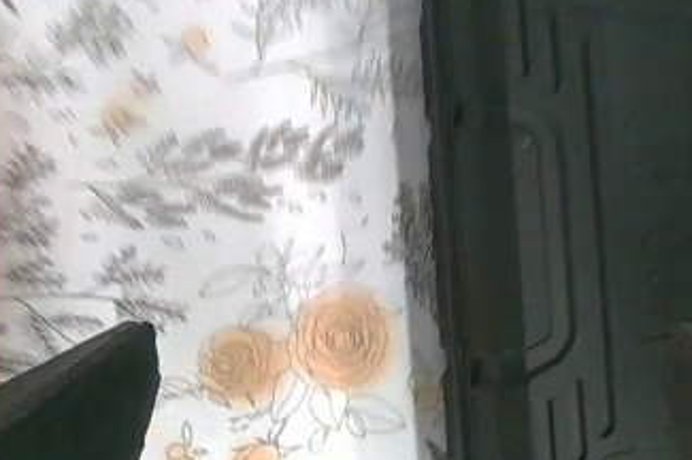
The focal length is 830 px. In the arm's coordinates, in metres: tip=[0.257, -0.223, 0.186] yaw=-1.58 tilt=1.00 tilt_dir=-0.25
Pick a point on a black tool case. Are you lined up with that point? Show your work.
Black tool case: at (612, 145)
Where the gripper would land if lowered straight down: (248, 327)
Error right in the image ≈ 0.115 m
Error up in the image ≈ 0.065 m
Image right, in the arm's axes = (cos(yaw), sin(yaw)) = (cos(-1.58), sin(-1.58)) = (-0.009, -1.000)
Image up, in the arm's axes = (-sin(yaw), cos(yaw)) = (1.000, -0.009)
Move = error right × image right + error up × image up = 0.115 × (-0.009, -1.000) + 0.065 × (1.000, -0.009) = (0.064, -0.116) m
New position = tip + move = (0.257, -0.223) + (0.064, -0.116) = (0.321, -0.339) m
Length of the move = √(0.064² + (-0.116)²) = 0.132 m
Lined up (within 0.02 m)? 0.132 ≥ 0.02, so no
